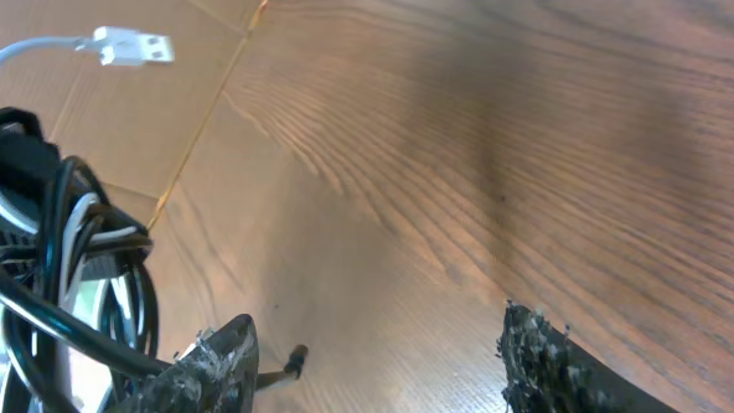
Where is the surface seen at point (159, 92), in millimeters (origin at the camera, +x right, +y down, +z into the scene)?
(-394, -217, 763)

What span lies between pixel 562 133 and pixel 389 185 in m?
0.161

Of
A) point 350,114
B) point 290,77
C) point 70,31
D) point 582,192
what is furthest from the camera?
point 70,31

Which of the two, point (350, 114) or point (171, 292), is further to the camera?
point (171, 292)

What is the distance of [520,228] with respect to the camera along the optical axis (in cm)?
28.7

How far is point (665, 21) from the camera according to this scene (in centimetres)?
26.0

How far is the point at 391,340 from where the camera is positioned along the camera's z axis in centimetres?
33.5

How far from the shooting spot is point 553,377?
0.070m

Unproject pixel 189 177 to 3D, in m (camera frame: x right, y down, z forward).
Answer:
(-0.348, -0.056, 0.788)

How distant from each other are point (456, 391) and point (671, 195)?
0.607 ft

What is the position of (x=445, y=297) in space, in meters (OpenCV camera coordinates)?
(0.061, 0.070, 0.312)

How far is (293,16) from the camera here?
26.82 inches

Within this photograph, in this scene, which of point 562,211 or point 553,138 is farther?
point 553,138

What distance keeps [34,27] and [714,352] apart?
90.0cm

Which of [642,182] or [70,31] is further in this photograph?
[70,31]

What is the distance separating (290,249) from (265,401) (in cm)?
16.4

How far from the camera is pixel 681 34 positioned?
0.251 m

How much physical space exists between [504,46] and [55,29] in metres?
0.710

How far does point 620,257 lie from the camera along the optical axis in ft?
0.779

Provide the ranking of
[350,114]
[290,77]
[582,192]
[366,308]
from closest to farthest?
[582,192] → [366,308] → [350,114] → [290,77]

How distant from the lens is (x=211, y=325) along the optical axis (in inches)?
21.78

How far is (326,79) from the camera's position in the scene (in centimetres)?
53.7

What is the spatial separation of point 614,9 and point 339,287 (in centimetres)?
32.4
